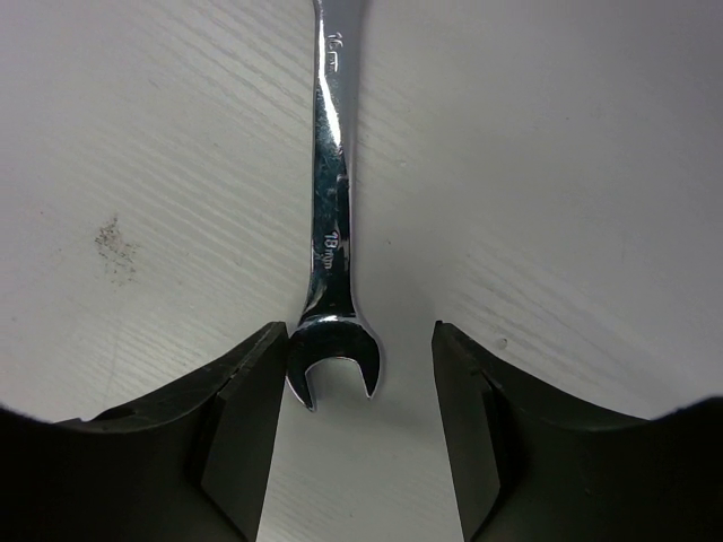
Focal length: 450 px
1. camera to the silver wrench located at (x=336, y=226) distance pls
5.8 inches
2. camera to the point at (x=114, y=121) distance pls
5.8 inches
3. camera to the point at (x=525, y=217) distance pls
5.8 inches
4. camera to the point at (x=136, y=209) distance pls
5.9 inches
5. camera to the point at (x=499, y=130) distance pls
5.7 inches
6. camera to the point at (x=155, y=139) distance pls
5.8 inches
